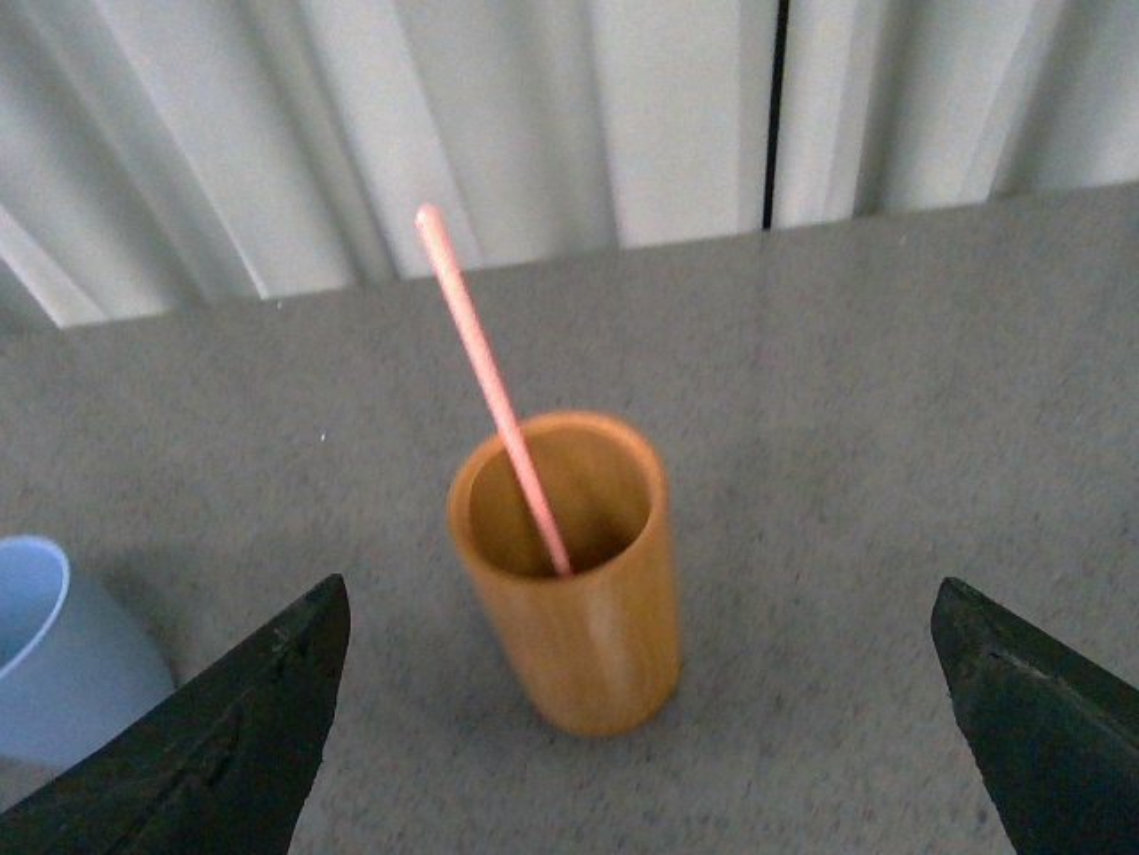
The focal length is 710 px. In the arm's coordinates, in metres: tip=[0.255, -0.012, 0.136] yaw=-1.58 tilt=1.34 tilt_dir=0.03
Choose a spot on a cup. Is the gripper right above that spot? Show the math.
Cup: pixel (591, 636)
Going straight down, the gripper lands: below the picture
Gap right in the picture: about -0.022 m
Gap up in the picture: about 0.079 m
Picture right, in the arm's axes = (cos(yaw), sin(yaw)) = (cos(-1.58), sin(-1.58)) = (-0.009, -1.000)
Picture up, in the arm's axes = (-sin(yaw), cos(yaw)) = (1.000, -0.009)
Move = gap right * picture right + gap up * picture up = -0.022 * (-0.009, -1.000) + 0.079 * (1.000, -0.009) = (0.079, 0.021) m
Target = tip + move = (0.255, -0.012) + (0.079, 0.021) = (0.334, 0.009) m
Distance to move = sqrt(0.079^2 + 0.021^2) = 0.082 m
Lined up (within 0.02 m)? 0.082 >= 0.02, so no
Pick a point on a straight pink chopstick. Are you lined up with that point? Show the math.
Straight pink chopstick: pixel (433, 232)
Going straight down, the gripper lands: below the picture
Gap right in the picture: about -0.063 m
Gap up in the picture: about 0.175 m
Picture right, in the arm's axes = (cos(yaw), sin(yaw)) = (cos(-1.58), sin(-1.58)) = (-0.009, -1.000)
Picture up, in the arm's axes = (-sin(yaw), cos(yaw)) = (1.000, -0.009)
Move = gap right * picture right + gap up * picture up = -0.063 * (-0.009, -1.000) + 0.175 * (1.000, -0.009) = (0.176, 0.061) m
Target = tip + move = (0.255, -0.012) + (0.176, 0.061) = (0.431, 0.049) m
Distance to move = sqrt(0.176^2 + 0.061^2) = 0.186 m
Lined up (within 0.02 m)? 0.186 >= 0.02, so no
